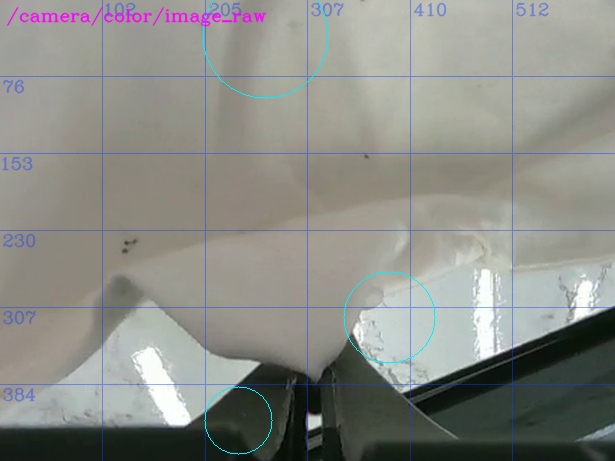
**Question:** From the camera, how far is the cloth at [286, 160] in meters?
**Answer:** 0.275 metres

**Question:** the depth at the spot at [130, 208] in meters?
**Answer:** 0.264 metres

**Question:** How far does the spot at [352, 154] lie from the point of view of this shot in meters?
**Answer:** 0.284 metres

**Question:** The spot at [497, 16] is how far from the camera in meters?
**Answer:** 0.273 metres

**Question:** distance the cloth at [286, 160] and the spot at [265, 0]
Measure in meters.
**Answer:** 0.073 metres

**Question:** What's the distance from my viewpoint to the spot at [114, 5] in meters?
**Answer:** 0.222 metres

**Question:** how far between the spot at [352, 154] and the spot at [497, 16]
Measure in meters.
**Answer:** 0.097 metres

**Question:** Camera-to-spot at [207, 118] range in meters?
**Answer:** 0.255 metres

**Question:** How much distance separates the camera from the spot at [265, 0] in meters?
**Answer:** 0.237 metres

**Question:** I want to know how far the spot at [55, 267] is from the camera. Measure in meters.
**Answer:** 0.267 metres

